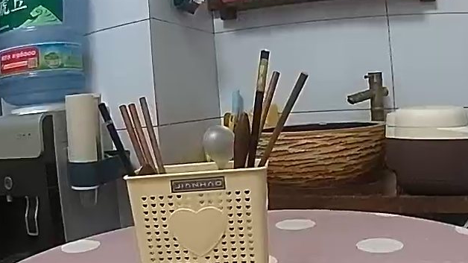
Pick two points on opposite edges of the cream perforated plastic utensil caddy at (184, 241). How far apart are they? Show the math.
Actual size: about 13.2 cm
Edges: (137, 244), (266, 238)
Size in pixels = sqrt((266 - 137)^2 + (244 - 238)^2) = 129 px
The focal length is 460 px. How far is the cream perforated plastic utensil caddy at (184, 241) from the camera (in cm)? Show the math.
Depth = focal length * actual size / size in pixels = 460 * 13.2 / 129 = 47.1 cm
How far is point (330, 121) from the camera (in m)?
1.439
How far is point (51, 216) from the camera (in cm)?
106.1
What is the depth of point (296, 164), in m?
1.071
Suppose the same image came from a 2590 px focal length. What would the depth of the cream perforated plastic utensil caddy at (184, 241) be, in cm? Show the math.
Depth = focal length * actual size / size in pixels = 2590 * 13.2 / 129 = 265.0 cm
